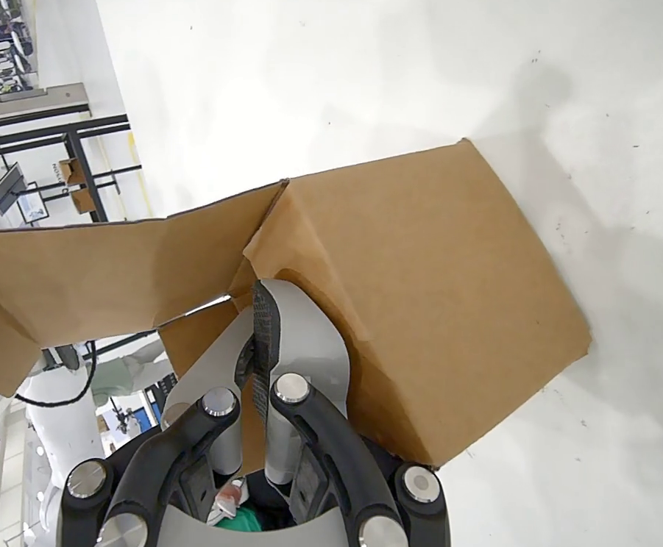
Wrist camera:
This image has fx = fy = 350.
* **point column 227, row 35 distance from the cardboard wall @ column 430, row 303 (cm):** 24
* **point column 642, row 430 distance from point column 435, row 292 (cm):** 9
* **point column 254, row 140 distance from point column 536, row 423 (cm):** 24
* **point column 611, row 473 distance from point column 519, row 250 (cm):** 9
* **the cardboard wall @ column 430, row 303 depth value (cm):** 10
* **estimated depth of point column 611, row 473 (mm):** 139
